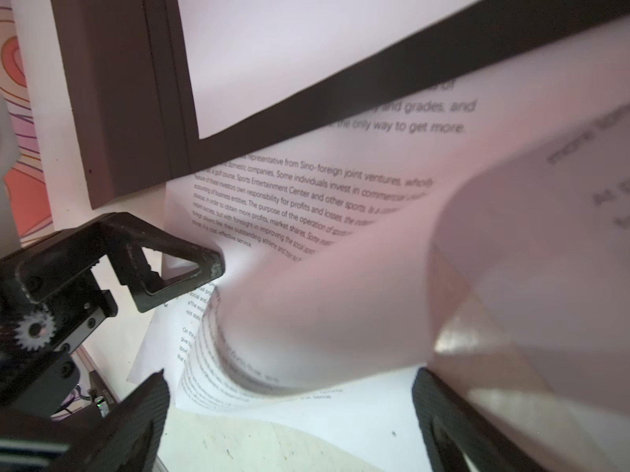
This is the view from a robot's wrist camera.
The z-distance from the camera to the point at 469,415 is 2.9 inches.
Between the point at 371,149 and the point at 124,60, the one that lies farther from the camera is the point at 124,60.
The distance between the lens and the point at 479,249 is 3.3 inches.
